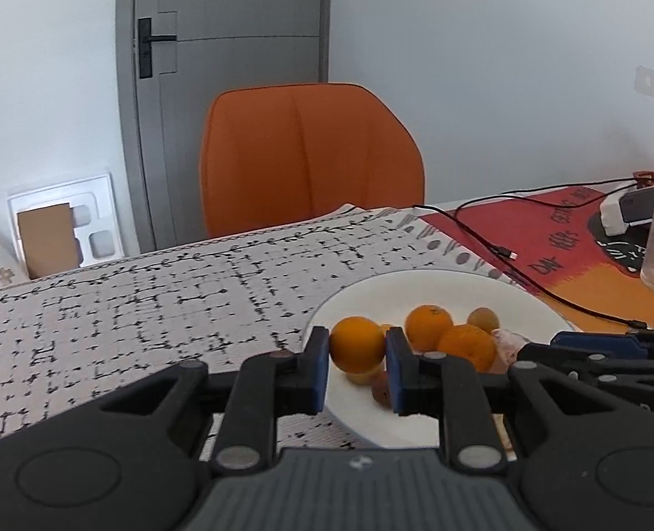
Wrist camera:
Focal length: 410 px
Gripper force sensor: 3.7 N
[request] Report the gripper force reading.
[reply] The gripper force sensor reads 3.7 N.
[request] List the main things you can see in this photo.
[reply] There is a plate of fruit on a patterned tablecloth, an orange chair, a grey door, black cables and a black gripper.
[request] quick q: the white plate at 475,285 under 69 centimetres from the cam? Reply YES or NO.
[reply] YES
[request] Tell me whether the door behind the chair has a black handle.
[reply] Yes, it does.
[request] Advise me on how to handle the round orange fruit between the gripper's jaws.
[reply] Hold it with a gentle, even grip so that it neither gets bruised nor slips out.
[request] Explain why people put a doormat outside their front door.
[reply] A doormat lets people wipe dirt and moisture off their shoes before they go inside.
